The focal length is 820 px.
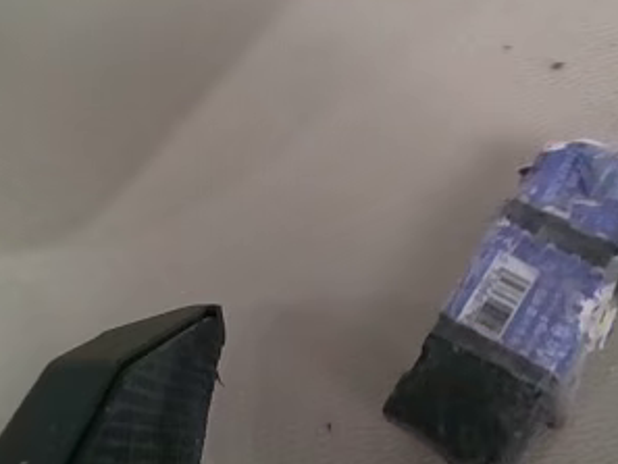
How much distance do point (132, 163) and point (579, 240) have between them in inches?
2.76

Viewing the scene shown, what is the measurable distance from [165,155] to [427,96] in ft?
0.135

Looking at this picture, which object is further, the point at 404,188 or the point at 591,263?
the point at 404,188

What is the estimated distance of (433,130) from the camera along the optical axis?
12.3cm

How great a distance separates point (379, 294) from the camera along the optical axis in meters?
0.112

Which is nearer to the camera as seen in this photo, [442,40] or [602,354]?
[602,354]

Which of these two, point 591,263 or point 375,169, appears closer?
point 591,263

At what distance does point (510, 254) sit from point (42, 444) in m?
0.056

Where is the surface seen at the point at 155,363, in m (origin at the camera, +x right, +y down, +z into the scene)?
(-0.015, 0.013, 0.083)

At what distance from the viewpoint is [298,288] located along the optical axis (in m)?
0.115

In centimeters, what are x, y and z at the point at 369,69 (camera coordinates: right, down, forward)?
(1.0, -2.6, 13.1)

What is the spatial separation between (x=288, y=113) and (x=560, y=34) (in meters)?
0.045

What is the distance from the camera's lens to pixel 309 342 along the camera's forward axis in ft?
0.365

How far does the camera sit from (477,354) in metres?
0.094

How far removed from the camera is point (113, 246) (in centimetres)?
12.5

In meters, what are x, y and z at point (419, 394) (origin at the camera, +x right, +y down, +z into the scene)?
(0.013, 0.019, 0.095)

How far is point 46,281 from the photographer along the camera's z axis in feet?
0.408

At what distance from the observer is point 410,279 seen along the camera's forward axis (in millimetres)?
112

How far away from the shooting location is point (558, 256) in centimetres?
9.5

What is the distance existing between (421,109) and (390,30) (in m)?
0.017

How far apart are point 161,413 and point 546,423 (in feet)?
0.148
